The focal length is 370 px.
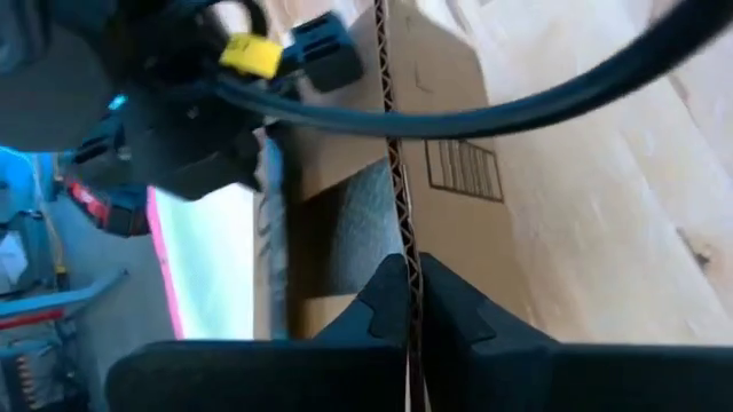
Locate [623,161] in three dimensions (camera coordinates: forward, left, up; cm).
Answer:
(29.9, -20.6, 3.9)

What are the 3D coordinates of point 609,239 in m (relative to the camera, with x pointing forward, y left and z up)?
(0.305, -0.199, -0.025)

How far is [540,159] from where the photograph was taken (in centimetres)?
33.0

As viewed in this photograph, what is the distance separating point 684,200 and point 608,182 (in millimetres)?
51

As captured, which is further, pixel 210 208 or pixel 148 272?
pixel 148 272

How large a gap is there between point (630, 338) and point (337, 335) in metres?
0.333

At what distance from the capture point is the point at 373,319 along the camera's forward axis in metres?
0.066

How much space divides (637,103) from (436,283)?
0.306 metres

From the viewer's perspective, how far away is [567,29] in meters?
0.317

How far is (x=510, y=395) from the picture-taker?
43 millimetres

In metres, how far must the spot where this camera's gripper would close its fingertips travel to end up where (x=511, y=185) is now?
0.267

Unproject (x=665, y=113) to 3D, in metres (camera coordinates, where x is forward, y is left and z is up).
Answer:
(0.284, -0.230, 0.074)

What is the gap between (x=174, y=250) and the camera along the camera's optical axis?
0.570m

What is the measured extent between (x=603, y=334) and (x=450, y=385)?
310mm

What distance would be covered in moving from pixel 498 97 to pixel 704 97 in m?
0.150

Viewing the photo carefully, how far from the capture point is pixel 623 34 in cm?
29.7

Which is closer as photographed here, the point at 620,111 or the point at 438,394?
the point at 438,394

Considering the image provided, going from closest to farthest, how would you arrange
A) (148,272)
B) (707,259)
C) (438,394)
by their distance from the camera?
(438,394) → (707,259) → (148,272)

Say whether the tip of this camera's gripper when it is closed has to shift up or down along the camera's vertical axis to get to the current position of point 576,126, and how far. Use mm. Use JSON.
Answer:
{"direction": "up", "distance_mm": 90}

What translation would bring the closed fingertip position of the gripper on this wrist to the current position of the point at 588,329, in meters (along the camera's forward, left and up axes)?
(0.204, -0.176, -0.083)

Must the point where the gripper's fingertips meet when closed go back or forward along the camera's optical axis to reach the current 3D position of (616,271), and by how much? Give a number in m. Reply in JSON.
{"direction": "forward", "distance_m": 0.193}

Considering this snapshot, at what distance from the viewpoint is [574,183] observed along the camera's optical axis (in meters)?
0.317

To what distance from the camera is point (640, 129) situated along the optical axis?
29.3 centimetres

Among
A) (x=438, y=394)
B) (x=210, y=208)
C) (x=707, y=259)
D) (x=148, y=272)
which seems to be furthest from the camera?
(x=148, y=272)

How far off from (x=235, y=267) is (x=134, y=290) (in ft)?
6.718

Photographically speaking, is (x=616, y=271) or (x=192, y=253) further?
(x=192, y=253)

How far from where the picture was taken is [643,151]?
0.292 meters
